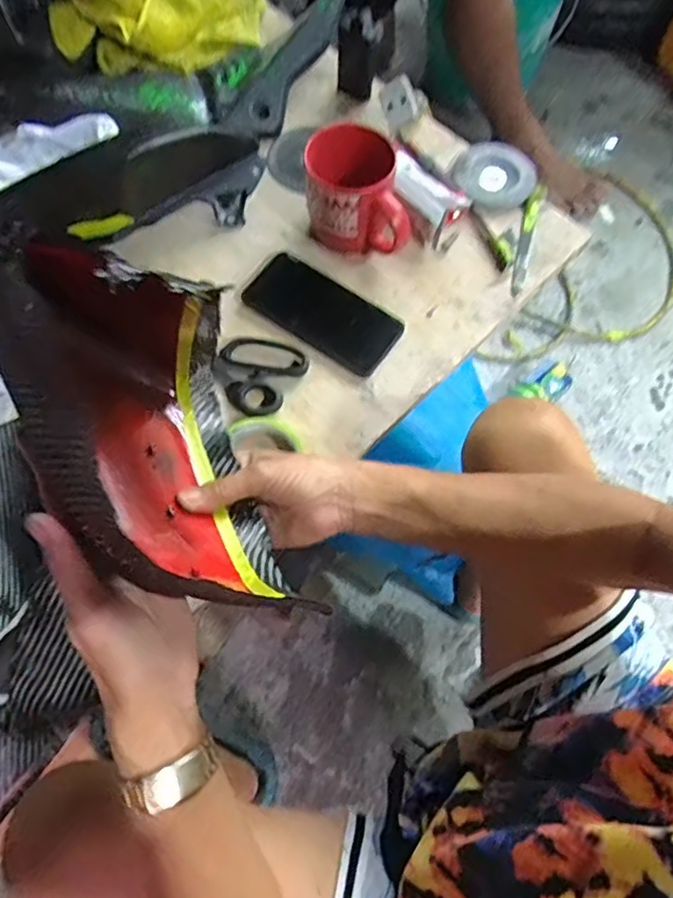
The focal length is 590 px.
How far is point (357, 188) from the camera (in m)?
0.574
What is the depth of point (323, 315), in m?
0.622
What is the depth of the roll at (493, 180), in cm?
70.0
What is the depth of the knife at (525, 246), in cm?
67.4
